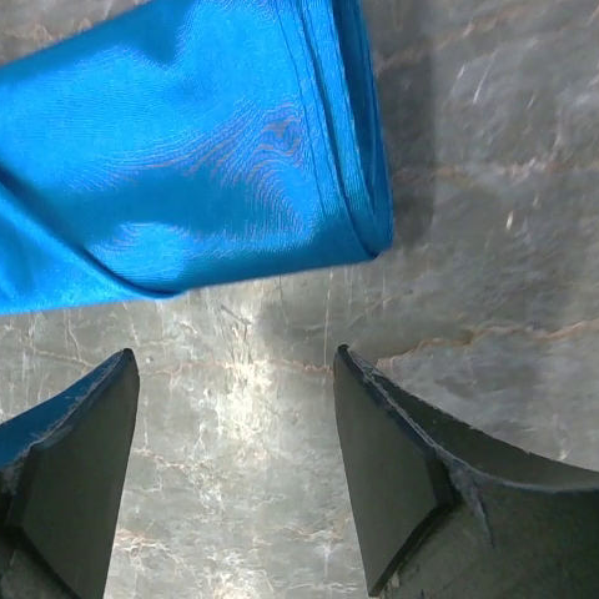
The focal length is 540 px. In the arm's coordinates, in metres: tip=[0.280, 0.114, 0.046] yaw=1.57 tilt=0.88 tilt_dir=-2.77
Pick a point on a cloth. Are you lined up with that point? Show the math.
Cloth: at (152, 165)
Going straight down, the gripper lands at: (281, 341)
Offset right in the image ≈ -0.034 m
Offset up in the image ≈ 0.058 m
Image right, in the arm's axes = (cos(yaw), sin(yaw)) = (cos(1.57), sin(1.57)) = (0.001, 1.000)
Image up, in the arm's axes = (-sin(yaw), cos(yaw)) = (-1.000, 0.001)
Move = offset right × image right + offset up × image up = -0.034 × (0.001, 1.000) + 0.058 × (-1.000, 0.001) = (-0.058, -0.034) m
New position = tip + move = (0.280, 0.114) + (-0.058, -0.034) = (0.222, 0.080) m
Distance to move = √((-0.058)² + (-0.034)²) = 0.067 m
Lined up (within 0.02 m)? 0.067 ≥ 0.02, so no
